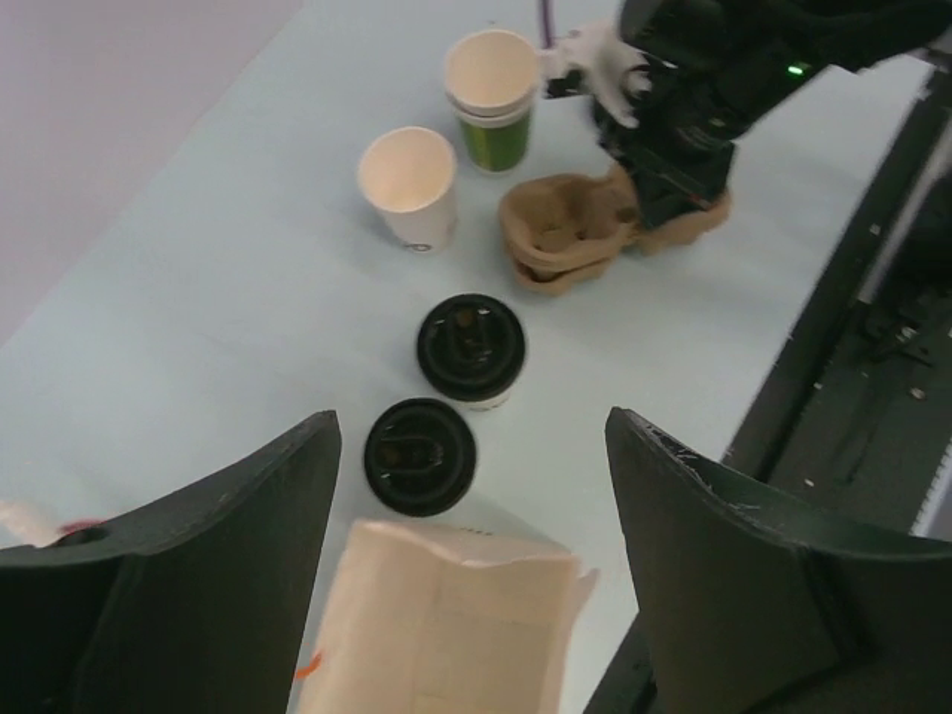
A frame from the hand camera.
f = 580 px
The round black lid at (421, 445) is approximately 8.5 centimetres in width.
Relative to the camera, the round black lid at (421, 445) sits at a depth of 44.3 centimetres.
